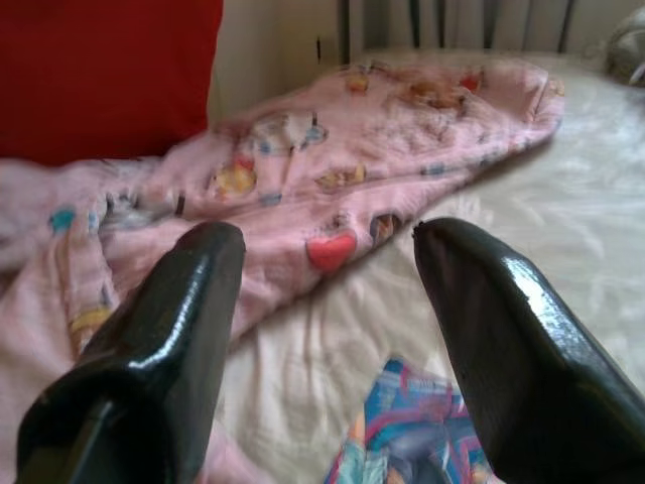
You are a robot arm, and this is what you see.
Order point (531, 26) and point (336, 264) by distance to the camera: which is closest?
Should be point (336, 264).
Point (47, 198) is how far from the camera? [cm]
Depth: 52.1 centimeters.
What's the range from the camera to point (366, 382)? [cm]
Approximately 38.0 centimeters.
Depth of point (439, 20) from the viewer? [cm]
130.9 centimeters, roughly.
Straight-line distance, point (336, 264) to point (405, 454)? [cm]
Close to 20.9 centimeters.
What's the distance to point (405, 454) from the camera position? [cm]
It's roughly 32.3 centimeters from the lens.
From where this photo was taken, how far away is point (302, 415)? [cm]
I'd say 35.8 centimeters.
What is the true 3D distance from point (531, 26) to point (366, 382)? [cm]
roughly 130.1 centimeters
